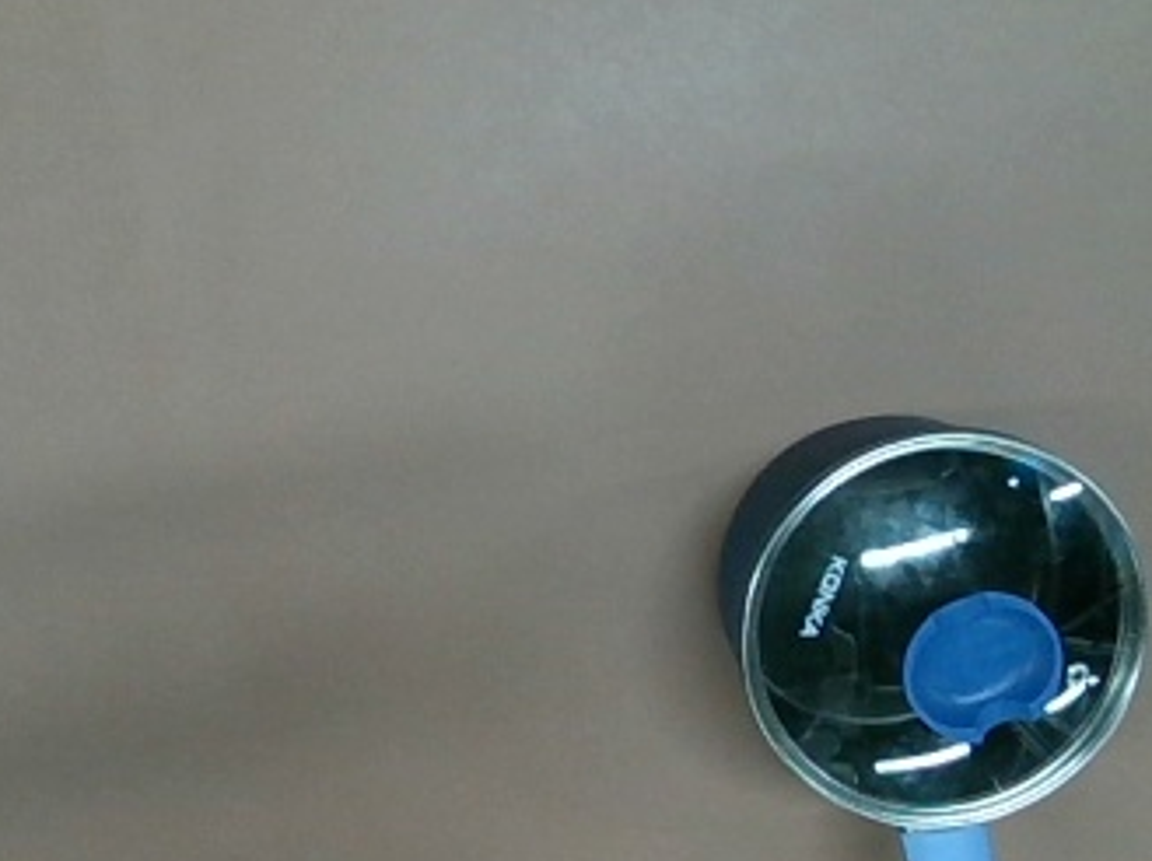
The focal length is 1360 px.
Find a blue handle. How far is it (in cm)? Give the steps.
Pixel: (943, 628)
Edges: (909, 695), (1058, 634)
Size in pixels = √((1058 - 909)² + (695 - 634)²) = 161 px
Physical size ≈ 6.2 cm
Depth = focal length × physical size / size in pixels = 1360 × 6.2 / 161 = 52.4 cm
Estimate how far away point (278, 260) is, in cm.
61.9
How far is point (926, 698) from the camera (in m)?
0.543
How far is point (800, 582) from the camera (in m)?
0.556
